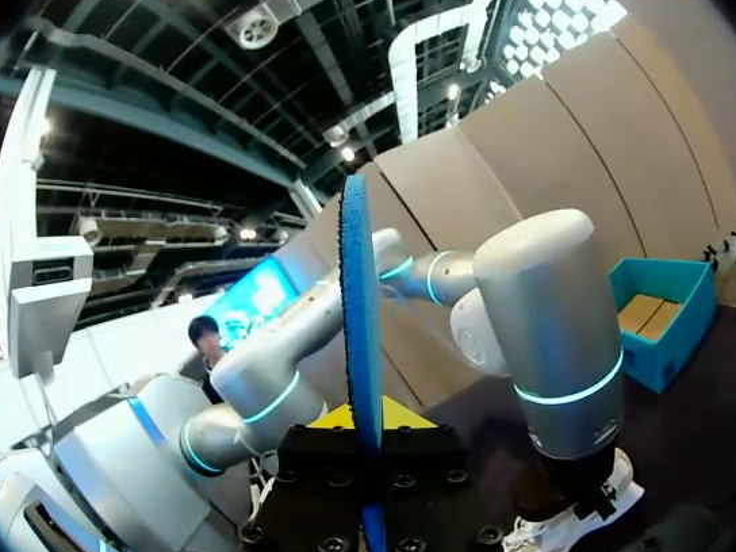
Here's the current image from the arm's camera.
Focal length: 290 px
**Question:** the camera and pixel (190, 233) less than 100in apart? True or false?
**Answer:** False.

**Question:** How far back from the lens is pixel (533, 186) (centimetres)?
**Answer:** 166.0cm.

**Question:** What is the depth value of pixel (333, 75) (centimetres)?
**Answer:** 389.1cm.

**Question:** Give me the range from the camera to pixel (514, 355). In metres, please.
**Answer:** 0.168m.

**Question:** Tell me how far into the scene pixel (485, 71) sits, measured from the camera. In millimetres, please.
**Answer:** 4476mm.

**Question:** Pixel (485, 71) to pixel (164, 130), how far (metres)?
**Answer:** 5.916m.

